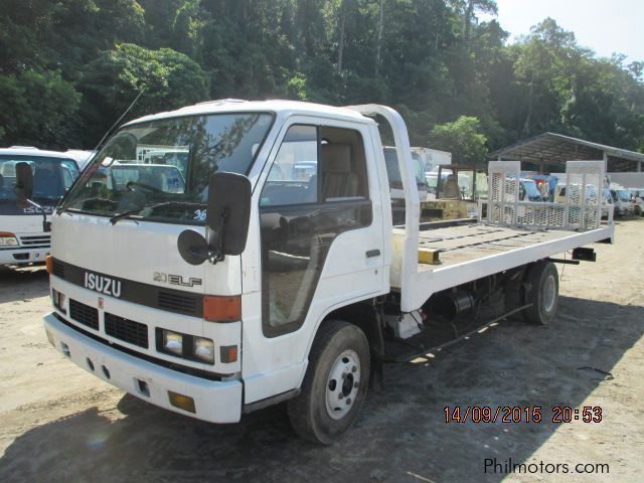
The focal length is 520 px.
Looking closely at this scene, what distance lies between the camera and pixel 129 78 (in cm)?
2497

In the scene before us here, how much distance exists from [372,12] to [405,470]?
60.0 meters

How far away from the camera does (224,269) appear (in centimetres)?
264

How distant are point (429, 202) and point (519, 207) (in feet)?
9.08

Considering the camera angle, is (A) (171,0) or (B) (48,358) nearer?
(B) (48,358)

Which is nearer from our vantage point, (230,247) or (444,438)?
(230,247)

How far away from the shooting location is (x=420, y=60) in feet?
191

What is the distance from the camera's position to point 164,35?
3806 centimetres

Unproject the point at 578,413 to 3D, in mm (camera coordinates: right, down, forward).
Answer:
(2051, 1374, 4164)

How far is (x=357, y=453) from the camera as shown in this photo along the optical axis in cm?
342

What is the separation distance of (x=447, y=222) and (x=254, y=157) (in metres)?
5.92

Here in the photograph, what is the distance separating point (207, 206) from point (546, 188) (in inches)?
1044

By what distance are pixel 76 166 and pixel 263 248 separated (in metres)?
7.49

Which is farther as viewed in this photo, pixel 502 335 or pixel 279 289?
pixel 502 335

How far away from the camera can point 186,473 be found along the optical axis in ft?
10.3

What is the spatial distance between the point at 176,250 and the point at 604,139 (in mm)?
73137

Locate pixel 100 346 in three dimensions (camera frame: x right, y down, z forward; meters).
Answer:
(-1.35, 0.64, 3.17)

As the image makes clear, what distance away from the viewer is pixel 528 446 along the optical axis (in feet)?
12.0

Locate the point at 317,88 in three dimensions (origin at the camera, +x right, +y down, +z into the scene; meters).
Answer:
(-0.41, -13.85, 46.94)

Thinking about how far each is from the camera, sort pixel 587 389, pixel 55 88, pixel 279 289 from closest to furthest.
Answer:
pixel 279 289 → pixel 587 389 → pixel 55 88

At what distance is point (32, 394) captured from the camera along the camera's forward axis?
4.18m

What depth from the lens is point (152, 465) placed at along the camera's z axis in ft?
10.5

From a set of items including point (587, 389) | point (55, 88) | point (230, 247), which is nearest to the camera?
point (230, 247)
